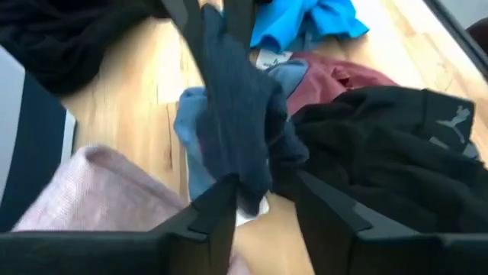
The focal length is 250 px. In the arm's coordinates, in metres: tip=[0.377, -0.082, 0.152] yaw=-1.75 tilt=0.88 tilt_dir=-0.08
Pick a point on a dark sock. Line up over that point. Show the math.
Dark sock: at (236, 114)
Where the gripper would land: (268, 183)
Offset right in the picture: about -0.012 m
Offset up in the picture: about 0.023 m
Picture right, in the arm's axes = (cos(yaw), sin(yaw)) = (cos(-1.75), sin(-1.75)) = (-0.178, -0.984)
Picture up, in the arm's axes = (-sin(yaw), cos(yaw)) = (0.984, -0.178)
Move = offset right * picture right + offset up * picture up = -0.012 * (-0.178, -0.984) + 0.023 * (0.984, -0.178) = (0.025, 0.008) m
Goal = tip + move = (0.377, -0.082) + (0.025, 0.008) = (0.402, -0.074) m
Distance to move = sqrt(0.025^2 + 0.008^2) = 0.026 m
Lined up before moving (within 0.02 m)? 0.026 >= 0.02, so no
